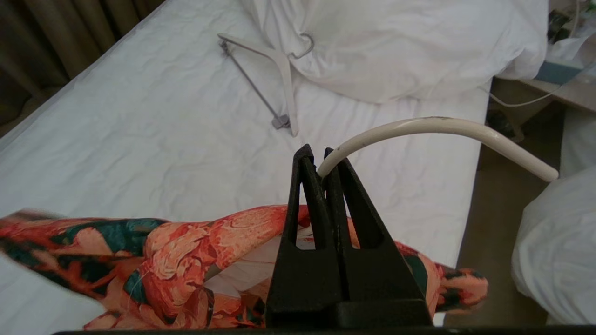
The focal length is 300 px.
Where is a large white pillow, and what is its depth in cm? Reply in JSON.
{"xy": [423, 49], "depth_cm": 86.1}
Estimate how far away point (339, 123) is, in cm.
91.8
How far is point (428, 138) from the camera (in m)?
0.897
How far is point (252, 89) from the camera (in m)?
0.943
